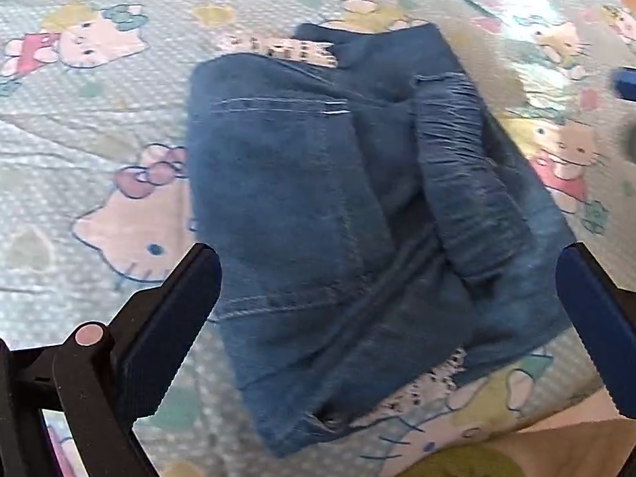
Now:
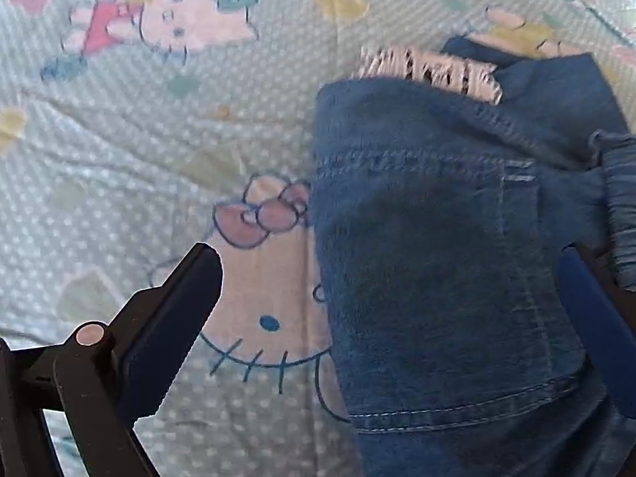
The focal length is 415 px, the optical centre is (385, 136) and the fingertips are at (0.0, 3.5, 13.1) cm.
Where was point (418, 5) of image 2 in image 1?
[280, 5]
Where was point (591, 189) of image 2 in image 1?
[402, 115]
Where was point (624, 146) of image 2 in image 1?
[437, 82]
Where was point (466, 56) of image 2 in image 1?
[307, 38]
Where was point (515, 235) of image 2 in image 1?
[333, 155]
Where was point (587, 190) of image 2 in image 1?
[398, 116]
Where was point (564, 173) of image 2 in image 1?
[378, 106]
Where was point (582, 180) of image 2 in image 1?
[393, 109]
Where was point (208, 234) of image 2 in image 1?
[112, 192]
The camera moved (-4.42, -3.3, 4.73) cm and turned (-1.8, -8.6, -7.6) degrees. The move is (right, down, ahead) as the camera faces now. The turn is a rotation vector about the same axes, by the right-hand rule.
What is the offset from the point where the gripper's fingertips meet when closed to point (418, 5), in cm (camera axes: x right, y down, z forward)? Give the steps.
Same point in image 1: (280, 5)
Lens distortion: too large to triangulate
Estimated depth ≈ 27.1 cm
Right of the camera ≈ 2.2 cm
Down from the camera ≈ -8.9 cm
From the fingertips = (right, down, depth) - fingertips = (2.2, -8.9, 27.1) - (0.0, 3.5, 13.1) = (2.2, -12.4, 14.0) cm
Would the fingertips close on that exact spot? no
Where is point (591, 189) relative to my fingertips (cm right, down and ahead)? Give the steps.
Same point in image 1: (402, 115)
Lens distortion: too large to triangulate
Estimated depth ≈ 15.3 cm
Right of the camera ≈ 8.4 cm
Down from the camera ≈ 2.1 cm
From the fingertips = (right, down, depth) - fingertips = (8.4, 2.1, 15.3) - (0.0, 3.5, 13.1) = (8.4, -1.4, 2.2) cm
Would the fingertips close on that exact spot? no
